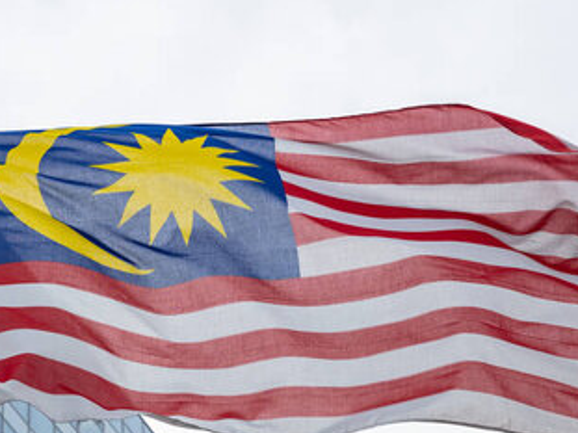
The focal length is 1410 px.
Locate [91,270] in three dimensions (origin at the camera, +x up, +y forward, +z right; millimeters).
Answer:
(-503, 13168, -1846)

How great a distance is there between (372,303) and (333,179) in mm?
1745

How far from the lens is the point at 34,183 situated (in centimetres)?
1360

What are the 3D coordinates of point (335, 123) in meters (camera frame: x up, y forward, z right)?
(1.00, 15.38, 0.50)

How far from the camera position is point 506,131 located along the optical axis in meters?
15.3

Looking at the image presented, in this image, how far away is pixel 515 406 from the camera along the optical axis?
43.6ft

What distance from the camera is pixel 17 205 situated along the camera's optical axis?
13316 millimetres

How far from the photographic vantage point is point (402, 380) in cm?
1322

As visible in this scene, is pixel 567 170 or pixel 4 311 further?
pixel 567 170

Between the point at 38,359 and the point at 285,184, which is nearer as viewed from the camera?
the point at 38,359

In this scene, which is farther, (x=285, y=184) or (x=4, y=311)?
(x=285, y=184)

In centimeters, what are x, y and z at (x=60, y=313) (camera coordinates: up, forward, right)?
(-87, 1269, -207)

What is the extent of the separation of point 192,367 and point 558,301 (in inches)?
149

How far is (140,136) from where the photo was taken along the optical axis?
1473cm

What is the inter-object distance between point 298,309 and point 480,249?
6.69 ft

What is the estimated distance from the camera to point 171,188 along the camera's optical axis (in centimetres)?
1423

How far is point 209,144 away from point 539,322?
154 inches

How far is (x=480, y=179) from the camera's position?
1487cm

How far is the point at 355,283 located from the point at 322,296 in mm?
389

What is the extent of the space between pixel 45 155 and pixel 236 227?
204 cm

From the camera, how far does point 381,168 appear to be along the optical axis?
586 inches
